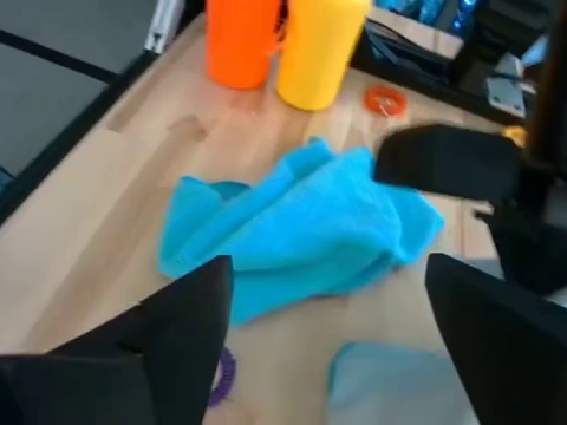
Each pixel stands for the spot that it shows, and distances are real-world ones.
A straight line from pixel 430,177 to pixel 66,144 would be 33.2 cm long.
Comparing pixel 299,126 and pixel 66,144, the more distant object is pixel 299,126.
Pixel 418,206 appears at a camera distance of 36.9 cm.
